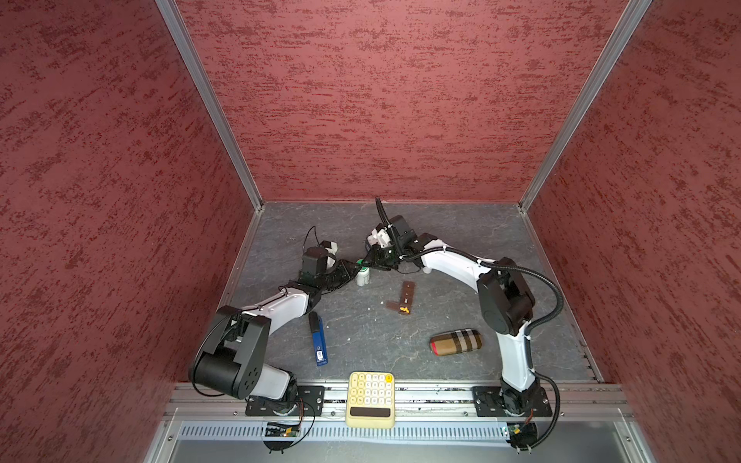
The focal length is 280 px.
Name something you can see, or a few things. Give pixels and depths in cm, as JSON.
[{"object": "brown weekly pill organizer", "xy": [404, 306], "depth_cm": 92.6}, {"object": "yellow calculator", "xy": [371, 398], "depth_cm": 74.3}, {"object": "plaid checkered pouch", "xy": [450, 342], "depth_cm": 83.1}]
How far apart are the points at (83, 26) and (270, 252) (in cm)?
74.0
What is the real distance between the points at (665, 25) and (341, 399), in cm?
123.5
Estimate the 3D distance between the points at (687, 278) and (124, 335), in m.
1.248
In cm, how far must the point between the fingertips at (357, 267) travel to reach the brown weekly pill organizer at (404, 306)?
20.2
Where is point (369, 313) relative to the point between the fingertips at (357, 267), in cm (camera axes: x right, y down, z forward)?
3.9, 15.3, 1.1
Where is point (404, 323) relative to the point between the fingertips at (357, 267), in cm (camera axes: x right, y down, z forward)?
15.2, 18.0, -0.7
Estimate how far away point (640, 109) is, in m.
0.719
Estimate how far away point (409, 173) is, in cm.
114.3
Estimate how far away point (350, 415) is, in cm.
72.0
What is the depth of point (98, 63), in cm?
55.9
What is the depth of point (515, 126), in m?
0.984
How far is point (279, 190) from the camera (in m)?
1.226
